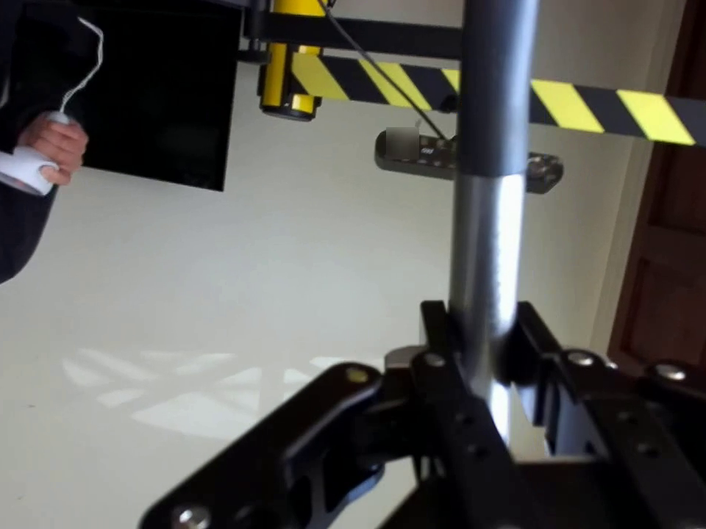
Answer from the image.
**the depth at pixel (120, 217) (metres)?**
It's 1.975 m away.

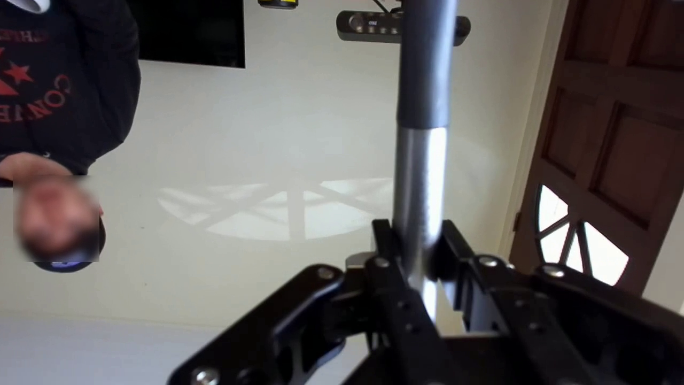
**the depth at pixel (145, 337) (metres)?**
It's 2.484 m away.

